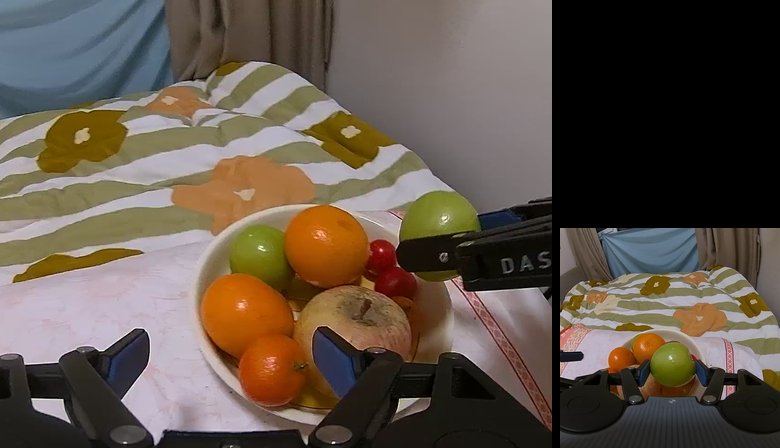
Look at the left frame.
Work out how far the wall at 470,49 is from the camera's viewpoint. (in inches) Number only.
29.3
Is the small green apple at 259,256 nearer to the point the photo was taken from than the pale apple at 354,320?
No.
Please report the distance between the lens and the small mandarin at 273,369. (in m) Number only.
0.167
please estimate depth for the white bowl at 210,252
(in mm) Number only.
266
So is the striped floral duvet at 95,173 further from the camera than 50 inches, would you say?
No.
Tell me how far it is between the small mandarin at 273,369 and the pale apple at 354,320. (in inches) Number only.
2.1
